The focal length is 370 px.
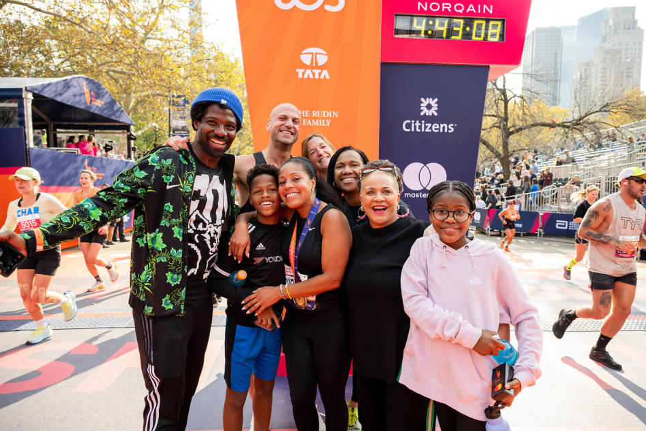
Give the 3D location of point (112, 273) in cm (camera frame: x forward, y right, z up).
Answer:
(645, -364, -100)

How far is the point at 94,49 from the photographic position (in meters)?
14.7

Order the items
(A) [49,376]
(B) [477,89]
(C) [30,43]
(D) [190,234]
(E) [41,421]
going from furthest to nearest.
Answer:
(C) [30,43], (B) [477,89], (A) [49,376], (E) [41,421], (D) [190,234]

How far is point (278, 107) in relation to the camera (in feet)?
10.3

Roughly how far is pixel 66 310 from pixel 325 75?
13.8 feet

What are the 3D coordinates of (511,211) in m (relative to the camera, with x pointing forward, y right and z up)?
(10.80, 5.41, 0.13)

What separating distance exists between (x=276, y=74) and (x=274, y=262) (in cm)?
224

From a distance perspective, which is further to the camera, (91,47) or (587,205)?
(91,47)

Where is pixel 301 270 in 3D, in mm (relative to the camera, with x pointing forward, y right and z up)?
(2180, -123, -322)

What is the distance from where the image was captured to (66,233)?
154cm

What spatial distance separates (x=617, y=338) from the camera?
4.51 meters

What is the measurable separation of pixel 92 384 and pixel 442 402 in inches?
125

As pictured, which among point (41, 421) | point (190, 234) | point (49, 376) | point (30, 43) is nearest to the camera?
point (190, 234)

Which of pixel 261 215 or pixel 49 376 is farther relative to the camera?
pixel 49 376

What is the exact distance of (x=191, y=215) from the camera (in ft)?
6.79

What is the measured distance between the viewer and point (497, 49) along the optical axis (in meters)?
4.16

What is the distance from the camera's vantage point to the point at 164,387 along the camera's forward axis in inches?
78.3

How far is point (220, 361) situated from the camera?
154 inches

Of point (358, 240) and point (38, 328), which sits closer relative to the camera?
point (358, 240)

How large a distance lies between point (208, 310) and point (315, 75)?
8.47 feet

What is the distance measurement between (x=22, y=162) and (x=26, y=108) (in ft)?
4.50

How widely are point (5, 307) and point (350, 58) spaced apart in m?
5.99

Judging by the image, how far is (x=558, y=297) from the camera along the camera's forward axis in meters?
6.32
